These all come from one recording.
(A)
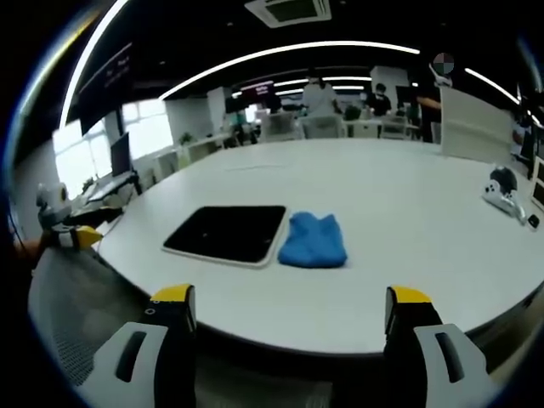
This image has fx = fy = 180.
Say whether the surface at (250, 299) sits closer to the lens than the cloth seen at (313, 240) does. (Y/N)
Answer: Y
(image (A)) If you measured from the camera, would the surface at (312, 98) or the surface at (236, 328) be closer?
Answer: surface at (236, 328)
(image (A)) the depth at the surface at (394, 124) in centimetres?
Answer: 248.0
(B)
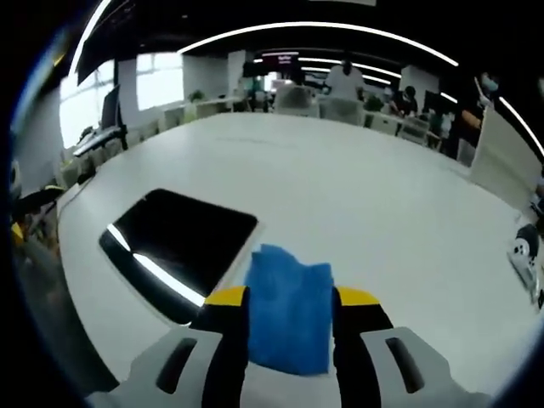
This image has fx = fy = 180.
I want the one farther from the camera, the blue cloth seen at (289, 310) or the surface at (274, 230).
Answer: surface at (274, 230)
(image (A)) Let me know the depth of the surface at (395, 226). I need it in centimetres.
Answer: 26.0
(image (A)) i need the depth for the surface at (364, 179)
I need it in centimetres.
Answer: 44.7
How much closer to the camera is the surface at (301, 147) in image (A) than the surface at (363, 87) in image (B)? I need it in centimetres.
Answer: 85.6
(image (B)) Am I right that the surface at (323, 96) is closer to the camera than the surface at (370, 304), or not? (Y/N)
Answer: N
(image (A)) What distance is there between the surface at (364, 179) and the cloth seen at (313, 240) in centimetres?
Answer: 30.1
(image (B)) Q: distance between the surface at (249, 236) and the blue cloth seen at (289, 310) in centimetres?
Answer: 10.0
